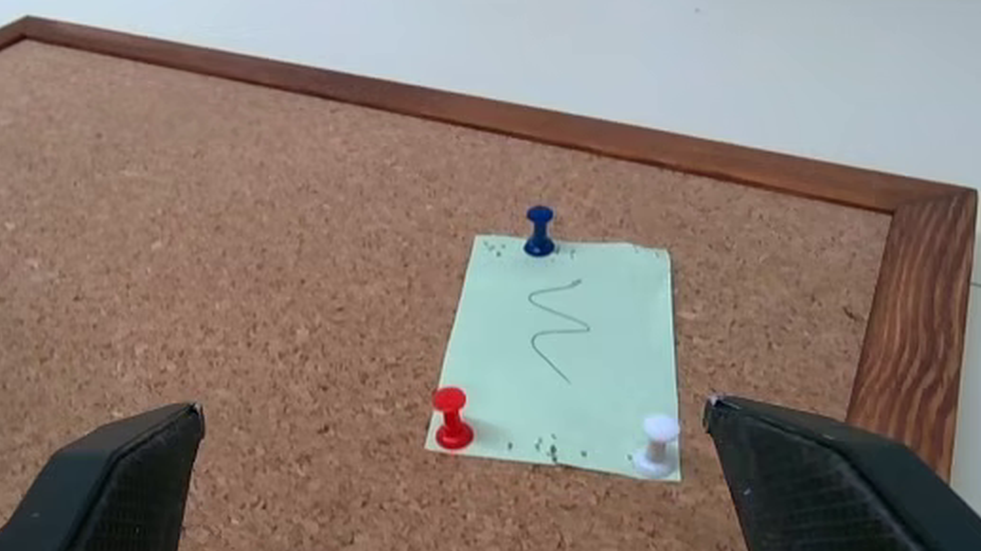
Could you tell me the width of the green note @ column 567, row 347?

roughly 5.1 centimetres

